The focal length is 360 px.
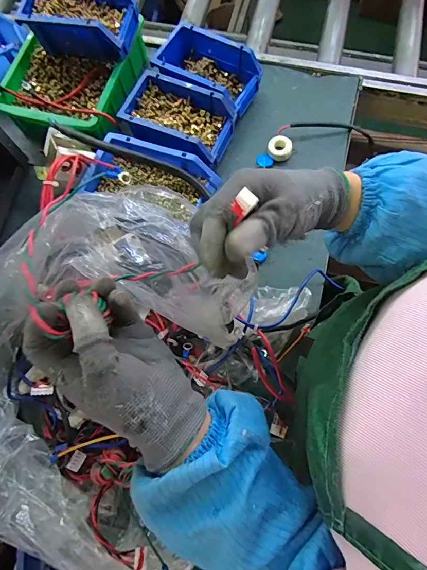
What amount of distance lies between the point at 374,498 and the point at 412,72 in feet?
2.599

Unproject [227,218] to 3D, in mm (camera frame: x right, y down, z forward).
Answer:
(10, -49, 266)

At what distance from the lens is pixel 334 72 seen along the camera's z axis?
0.642m

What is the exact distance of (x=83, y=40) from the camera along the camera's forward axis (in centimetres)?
55.3

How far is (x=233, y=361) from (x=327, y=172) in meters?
0.285

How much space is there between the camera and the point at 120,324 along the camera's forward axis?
31.3cm

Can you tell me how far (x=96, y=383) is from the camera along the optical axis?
0.248 m

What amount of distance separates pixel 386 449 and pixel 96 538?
357 mm

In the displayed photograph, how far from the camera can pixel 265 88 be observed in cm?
64.5

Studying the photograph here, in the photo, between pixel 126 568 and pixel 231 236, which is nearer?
pixel 231 236

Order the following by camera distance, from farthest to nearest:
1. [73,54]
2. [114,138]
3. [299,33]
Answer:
[299,33]
[73,54]
[114,138]

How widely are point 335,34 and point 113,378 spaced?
2.708 ft

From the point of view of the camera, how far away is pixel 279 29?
5.053 ft

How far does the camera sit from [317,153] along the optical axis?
0.611 meters

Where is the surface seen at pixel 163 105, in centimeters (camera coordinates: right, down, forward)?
(-8.1, -29.2, 58.6)

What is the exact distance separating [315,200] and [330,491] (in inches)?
8.08

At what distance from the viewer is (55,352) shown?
0.919 ft

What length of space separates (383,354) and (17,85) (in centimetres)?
68.5

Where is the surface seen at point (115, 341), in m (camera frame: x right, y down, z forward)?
(-0.080, 0.046, 0.304)

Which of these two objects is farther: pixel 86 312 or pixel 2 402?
pixel 2 402

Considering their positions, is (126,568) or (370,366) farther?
(126,568)

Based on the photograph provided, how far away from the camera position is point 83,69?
613 millimetres

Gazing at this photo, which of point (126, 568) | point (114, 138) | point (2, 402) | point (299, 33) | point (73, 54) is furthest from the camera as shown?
point (299, 33)
